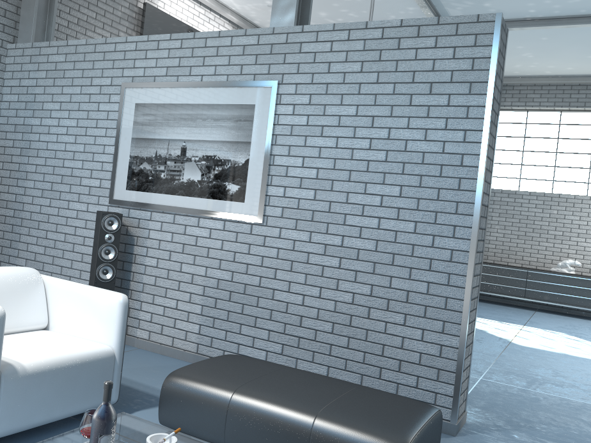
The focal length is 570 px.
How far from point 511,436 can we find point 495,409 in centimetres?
51

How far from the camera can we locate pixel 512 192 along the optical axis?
1014 centimetres

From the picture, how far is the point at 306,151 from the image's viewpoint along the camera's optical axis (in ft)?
12.7

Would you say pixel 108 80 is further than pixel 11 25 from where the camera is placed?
No

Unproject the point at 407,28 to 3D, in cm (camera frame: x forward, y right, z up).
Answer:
(357, 71, 122)

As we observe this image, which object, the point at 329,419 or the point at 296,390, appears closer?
the point at 329,419

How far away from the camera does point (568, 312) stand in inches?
380

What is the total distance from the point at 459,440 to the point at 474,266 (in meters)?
1.01

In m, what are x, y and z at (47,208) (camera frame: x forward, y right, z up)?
(5.05, -2.22, 0.12)

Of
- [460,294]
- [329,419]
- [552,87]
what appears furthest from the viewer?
[552,87]

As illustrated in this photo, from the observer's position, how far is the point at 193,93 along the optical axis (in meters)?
4.32

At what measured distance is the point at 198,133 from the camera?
4.28m

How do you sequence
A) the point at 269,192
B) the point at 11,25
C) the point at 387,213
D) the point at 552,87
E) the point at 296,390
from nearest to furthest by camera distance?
1. the point at 296,390
2. the point at 387,213
3. the point at 269,192
4. the point at 11,25
5. the point at 552,87

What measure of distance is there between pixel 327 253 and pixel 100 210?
211 centimetres

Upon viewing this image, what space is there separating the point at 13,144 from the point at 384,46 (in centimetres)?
365

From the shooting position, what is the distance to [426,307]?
3458 millimetres

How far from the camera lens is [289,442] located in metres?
2.51

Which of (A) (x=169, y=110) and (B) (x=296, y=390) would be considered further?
(A) (x=169, y=110)

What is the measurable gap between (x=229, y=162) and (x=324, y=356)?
1533 millimetres

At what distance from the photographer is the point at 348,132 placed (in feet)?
12.3

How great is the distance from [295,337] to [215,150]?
1.48 m

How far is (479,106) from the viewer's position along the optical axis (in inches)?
132

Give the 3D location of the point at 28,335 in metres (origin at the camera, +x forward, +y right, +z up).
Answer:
(3.12, -1.47, -0.63)
